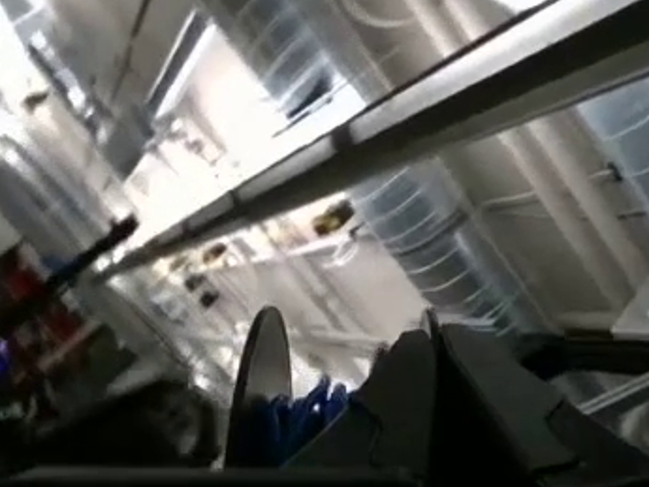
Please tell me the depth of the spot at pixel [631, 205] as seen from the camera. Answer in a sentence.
The spot at pixel [631, 205] sits about 2.27 m away.
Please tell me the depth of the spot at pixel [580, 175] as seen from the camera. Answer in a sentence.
The spot at pixel [580, 175] sits about 2.24 m away.
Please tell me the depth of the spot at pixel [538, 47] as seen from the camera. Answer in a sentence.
The spot at pixel [538, 47] sits about 1.15 m away.
